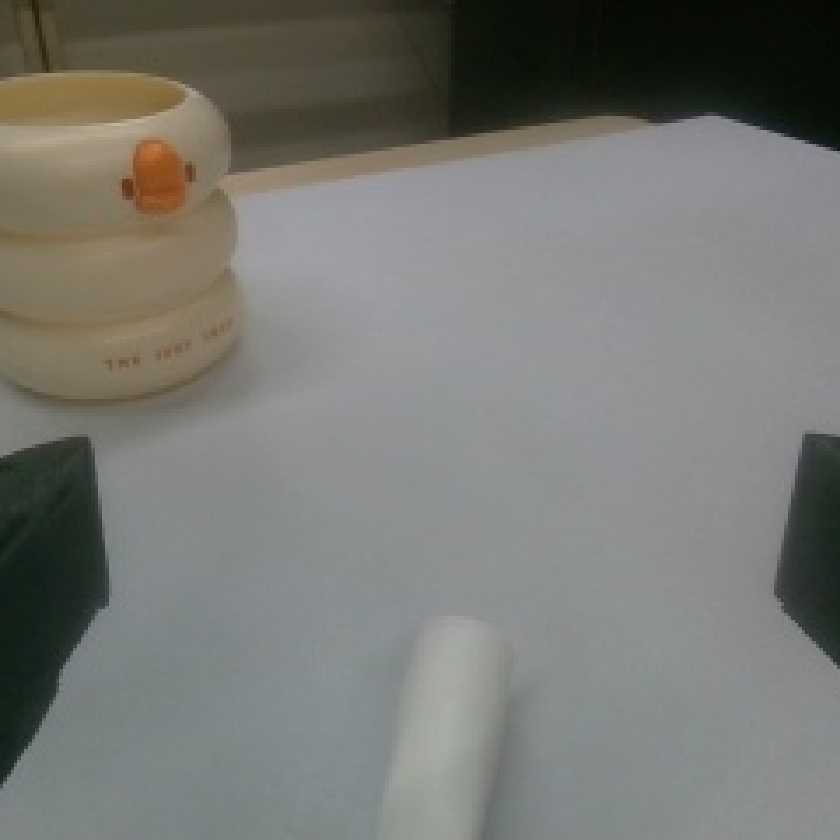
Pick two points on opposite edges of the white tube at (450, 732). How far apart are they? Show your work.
Actual size ≈ 2.3 cm
Edges: (396, 723), (499, 742)
Size in the image = √((499 − 396)² + (742 − 723)²) = 105 px
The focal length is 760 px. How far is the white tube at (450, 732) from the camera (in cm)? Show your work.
Distance from the camera = focal length × actual size / size in the image = 760 × 2.3 / 105 = 16.6 cm
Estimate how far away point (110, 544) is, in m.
0.23
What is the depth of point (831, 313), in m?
0.36
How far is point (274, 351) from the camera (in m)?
0.32
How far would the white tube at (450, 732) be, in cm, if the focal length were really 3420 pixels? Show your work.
Distance from the camera = focal length × actual size / size in the image = 3420 × 2.3 / 105 = 74.9 cm
